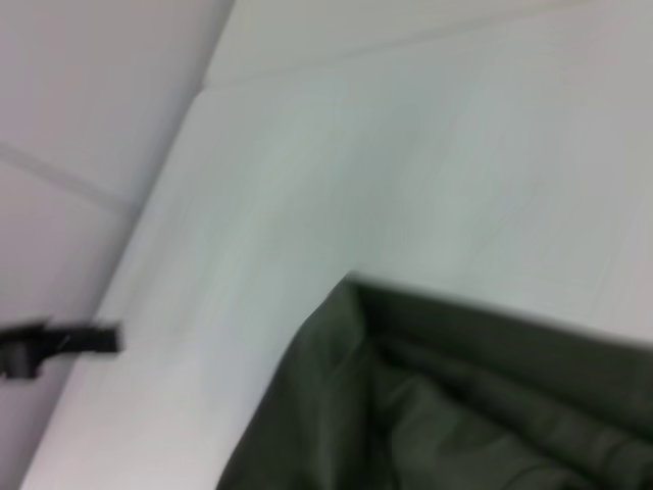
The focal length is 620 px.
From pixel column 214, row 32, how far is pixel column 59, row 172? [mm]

309mm

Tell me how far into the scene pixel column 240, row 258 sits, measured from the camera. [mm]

621mm

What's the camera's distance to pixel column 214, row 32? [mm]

923mm

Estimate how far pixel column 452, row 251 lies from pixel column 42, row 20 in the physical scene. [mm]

623mm

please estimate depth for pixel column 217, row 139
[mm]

771mm

